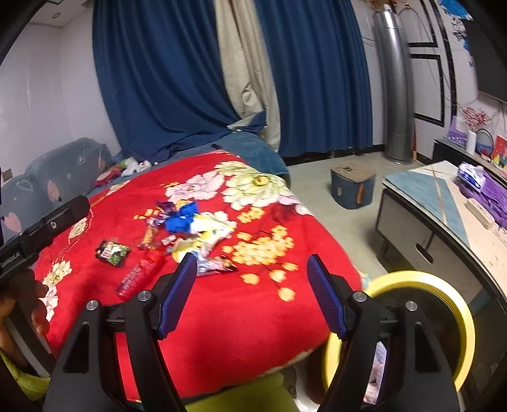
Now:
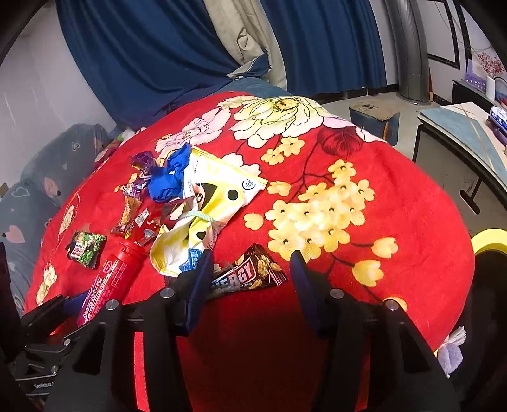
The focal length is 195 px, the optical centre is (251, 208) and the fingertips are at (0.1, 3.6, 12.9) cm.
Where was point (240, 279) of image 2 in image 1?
[215, 266]
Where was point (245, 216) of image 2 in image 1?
[223, 246]
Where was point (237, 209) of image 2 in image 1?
[218, 238]
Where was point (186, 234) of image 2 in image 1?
[191, 246]
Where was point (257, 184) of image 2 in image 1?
[233, 231]
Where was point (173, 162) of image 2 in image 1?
[184, 210]
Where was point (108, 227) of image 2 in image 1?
[131, 242]
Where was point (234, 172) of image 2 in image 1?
[221, 224]
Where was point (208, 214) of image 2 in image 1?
[203, 239]
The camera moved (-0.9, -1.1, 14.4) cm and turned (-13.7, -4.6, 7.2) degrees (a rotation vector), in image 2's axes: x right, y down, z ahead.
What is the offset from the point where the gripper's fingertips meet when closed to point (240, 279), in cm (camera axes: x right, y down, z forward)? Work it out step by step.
In image 1: (215, 266)
Lens distortion: too large to triangulate
Depth by eye ~ 11.3 cm
Right of the camera ~ -0.7 cm
Down from the camera ~ 4.3 cm
From the fingertips = (right, down, depth) - fingertips = (-0.7, 4.3, 11.3) - (0.1, 3.6, 12.9) = (-0.8, 0.7, -1.6) cm
Would the fingertips close on that exact spot? yes
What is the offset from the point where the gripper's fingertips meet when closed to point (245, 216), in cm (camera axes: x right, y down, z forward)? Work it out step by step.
In image 1: (223, 246)
Lens distortion: too large to triangulate
Depth by eye ~ 15.3 cm
Right of the camera = (x - centre x) * depth / focal length = (245 - 251) * 15.3 / 195 = -0.5 cm
Down from the camera = (y - centre y) * depth / focal length = (216 - 208) * 15.3 / 195 = 0.6 cm
From the fingertips = (right, down, depth) - fingertips = (-0.5, 0.6, 15.3) - (0.1, 3.6, 12.9) = (-0.6, -3.0, 2.4) cm
Would the fingertips close on that exact spot? no
